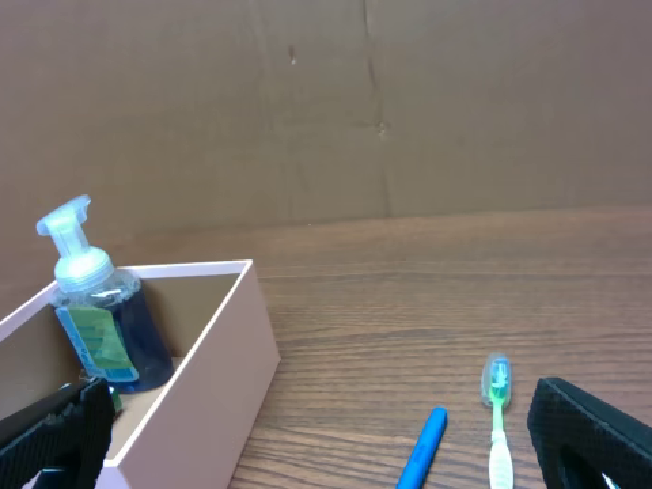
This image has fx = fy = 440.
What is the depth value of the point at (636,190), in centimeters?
54.3 cm, roughly.
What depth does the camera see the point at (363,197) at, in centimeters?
Its depth is about 63.0 cm.
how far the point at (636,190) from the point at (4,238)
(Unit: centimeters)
Around 105.2 cm.
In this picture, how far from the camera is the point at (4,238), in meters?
About 0.839 m.
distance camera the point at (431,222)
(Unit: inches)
Its depth is about 23.7 in.
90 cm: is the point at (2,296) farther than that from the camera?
nope
